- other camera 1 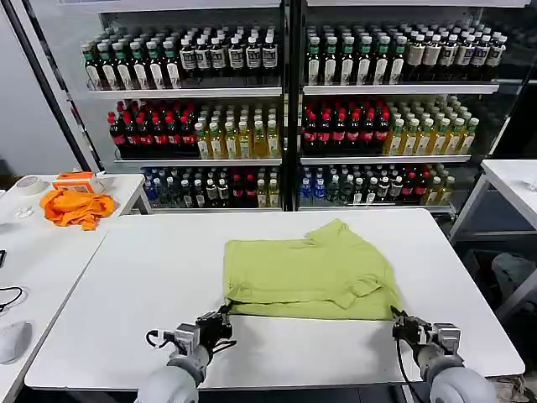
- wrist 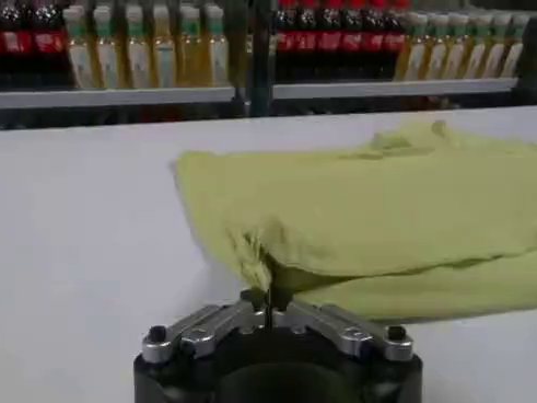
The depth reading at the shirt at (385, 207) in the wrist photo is 344mm.
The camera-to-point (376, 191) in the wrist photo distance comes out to 379mm.
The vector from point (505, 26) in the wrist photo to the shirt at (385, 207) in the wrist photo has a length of 1236mm.
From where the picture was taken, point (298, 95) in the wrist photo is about 1098mm away.
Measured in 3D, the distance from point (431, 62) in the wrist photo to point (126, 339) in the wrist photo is 1280mm.
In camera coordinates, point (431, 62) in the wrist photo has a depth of 1200mm.
